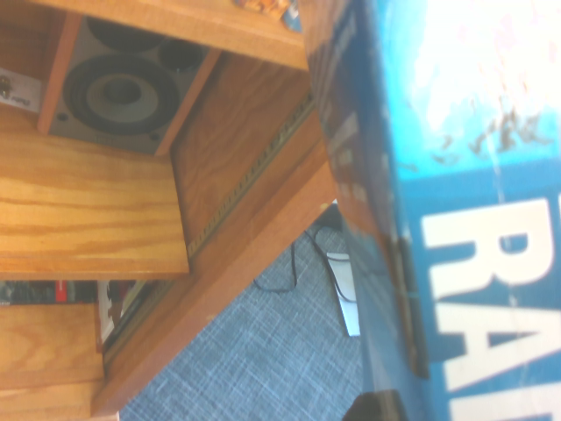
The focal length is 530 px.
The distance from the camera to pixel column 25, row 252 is 49 cm.
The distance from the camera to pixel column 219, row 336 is 109 cm.
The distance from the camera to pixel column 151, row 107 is 55 cm.
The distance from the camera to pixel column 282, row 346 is 116 cm.
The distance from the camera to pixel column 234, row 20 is 32 cm.
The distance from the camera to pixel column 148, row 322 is 64 cm.
